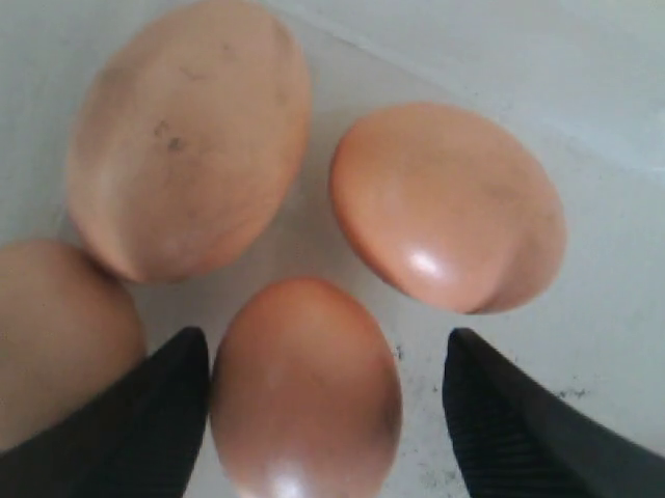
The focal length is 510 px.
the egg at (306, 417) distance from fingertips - 26 millimeters
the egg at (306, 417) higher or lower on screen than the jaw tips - lower
